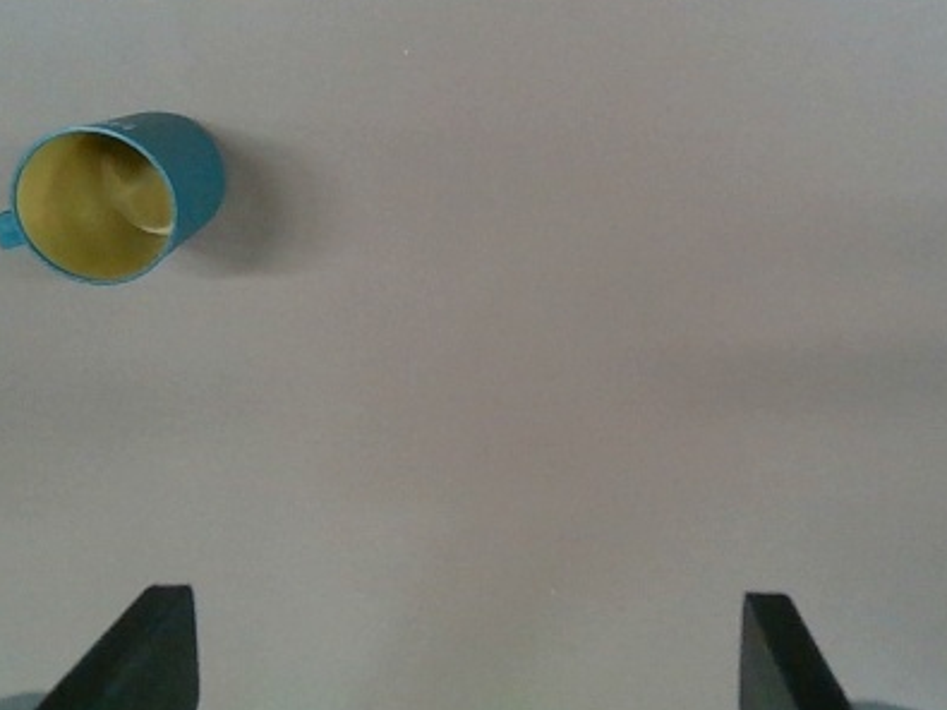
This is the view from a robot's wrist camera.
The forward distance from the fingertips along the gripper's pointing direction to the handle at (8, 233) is 325 millimetres.
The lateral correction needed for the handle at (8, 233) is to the left.
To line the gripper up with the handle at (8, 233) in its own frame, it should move 261 millimetres left and 44 millimetres up.
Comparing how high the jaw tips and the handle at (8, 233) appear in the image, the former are lower.
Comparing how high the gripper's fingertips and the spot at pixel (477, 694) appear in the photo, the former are higher.
